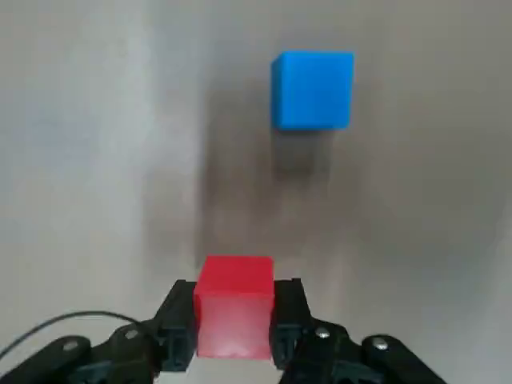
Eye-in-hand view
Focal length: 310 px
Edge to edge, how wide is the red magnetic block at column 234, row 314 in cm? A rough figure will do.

Approximately 3 centimetres

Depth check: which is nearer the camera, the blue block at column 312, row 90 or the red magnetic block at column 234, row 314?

The red magnetic block

